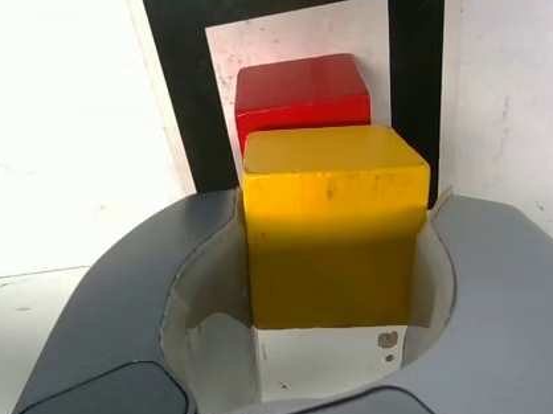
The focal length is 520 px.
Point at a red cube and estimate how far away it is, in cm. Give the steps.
Pixel: (308, 91)
Opposite edges: (236, 111), (364, 83)
Apparent size = √((364 - 236)² + (111 - 83)²) = 131 px
Physical size ≈ 4.0 cm
Depth = focal length × physical size / apparent size = 520 × 4.0 / 131 = 15.9 cm
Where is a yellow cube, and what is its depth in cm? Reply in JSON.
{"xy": [335, 197], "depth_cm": 10.7}
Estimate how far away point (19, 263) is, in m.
0.238
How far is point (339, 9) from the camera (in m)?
0.171
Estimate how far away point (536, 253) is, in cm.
8.4
